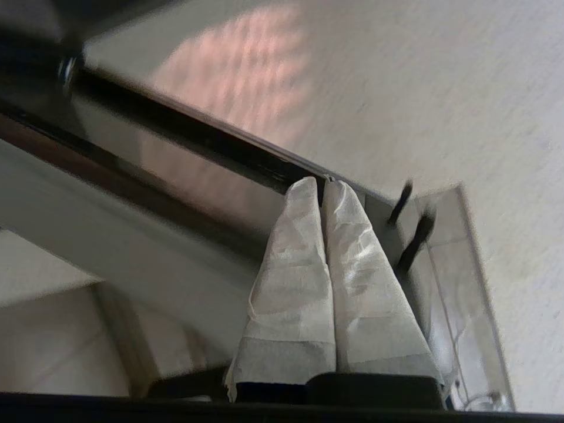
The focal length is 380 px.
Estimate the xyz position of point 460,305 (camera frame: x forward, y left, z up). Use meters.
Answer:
(0.401, -0.191, -0.100)

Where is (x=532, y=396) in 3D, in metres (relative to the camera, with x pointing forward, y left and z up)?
(0.401, -0.269, -0.199)

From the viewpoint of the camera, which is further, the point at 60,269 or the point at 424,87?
the point at 60,269

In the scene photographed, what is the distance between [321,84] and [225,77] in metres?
0.10

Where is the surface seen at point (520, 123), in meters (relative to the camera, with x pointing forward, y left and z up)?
(0.346, -0.220, 0.082)

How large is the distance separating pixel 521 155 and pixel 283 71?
24.0cm

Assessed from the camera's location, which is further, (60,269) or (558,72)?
(60,269)

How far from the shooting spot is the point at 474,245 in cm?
38.4

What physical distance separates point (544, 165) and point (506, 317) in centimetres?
15.8

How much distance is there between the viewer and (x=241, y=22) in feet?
1.19

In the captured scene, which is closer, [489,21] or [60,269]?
[489,21]

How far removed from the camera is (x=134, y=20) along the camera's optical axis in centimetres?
38.6

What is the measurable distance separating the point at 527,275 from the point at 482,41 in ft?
0.76

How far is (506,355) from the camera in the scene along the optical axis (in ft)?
1.31

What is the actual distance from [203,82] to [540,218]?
0.36m

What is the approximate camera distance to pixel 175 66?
1.267ft

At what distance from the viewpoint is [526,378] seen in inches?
15.70

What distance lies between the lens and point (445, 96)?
1.148 ft

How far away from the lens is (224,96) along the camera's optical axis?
1.264 ft

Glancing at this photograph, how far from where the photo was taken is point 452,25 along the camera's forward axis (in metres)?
0.33

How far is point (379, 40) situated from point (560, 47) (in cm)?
15.5
